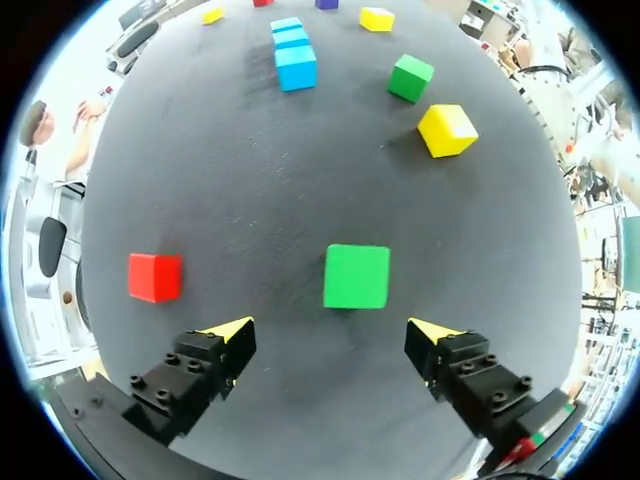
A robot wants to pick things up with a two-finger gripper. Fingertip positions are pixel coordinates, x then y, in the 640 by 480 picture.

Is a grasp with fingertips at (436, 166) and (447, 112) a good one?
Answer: Yes

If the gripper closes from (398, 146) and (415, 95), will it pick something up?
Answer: No

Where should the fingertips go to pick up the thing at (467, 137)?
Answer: [[413, 106], [470, 170]]

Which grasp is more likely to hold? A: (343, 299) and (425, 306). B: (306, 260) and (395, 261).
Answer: B

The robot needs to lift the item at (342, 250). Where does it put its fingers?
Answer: [[305, 270], [394, 279]]

